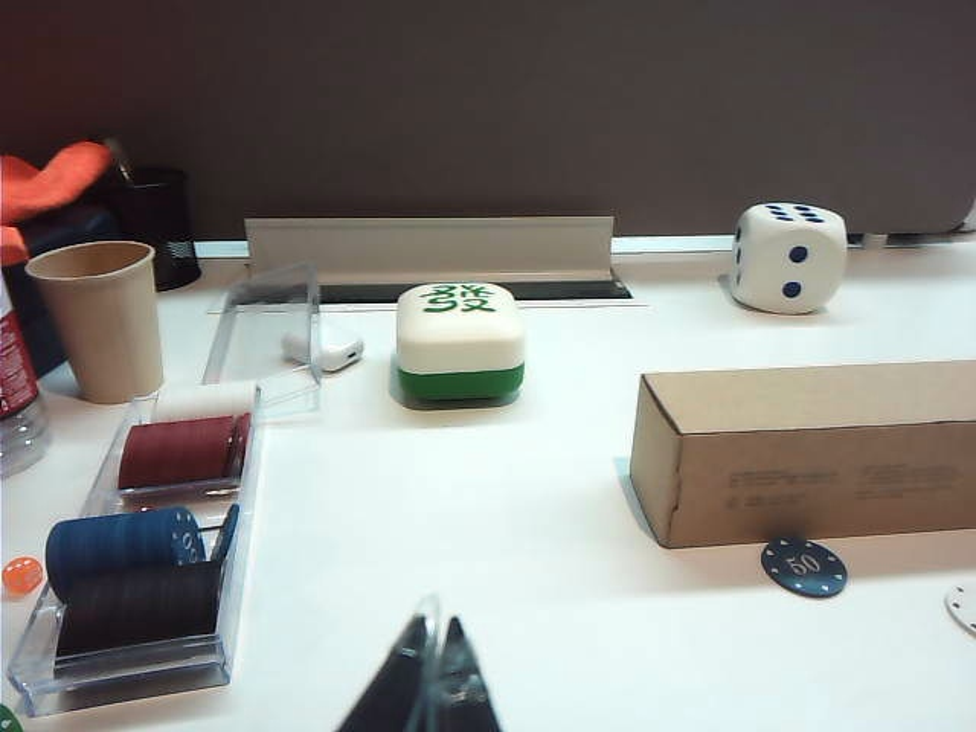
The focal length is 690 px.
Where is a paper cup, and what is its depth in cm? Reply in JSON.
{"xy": [96, 285], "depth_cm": 42.9}
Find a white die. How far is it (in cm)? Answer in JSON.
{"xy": [790, 244], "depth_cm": 59.2}
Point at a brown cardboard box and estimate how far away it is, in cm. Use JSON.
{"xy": [825, 450], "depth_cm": 33.0}
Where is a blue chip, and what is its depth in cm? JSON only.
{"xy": [801, 565], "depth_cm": 33.4}
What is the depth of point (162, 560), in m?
0.288
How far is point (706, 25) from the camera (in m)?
0.654
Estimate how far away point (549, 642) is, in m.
0.294
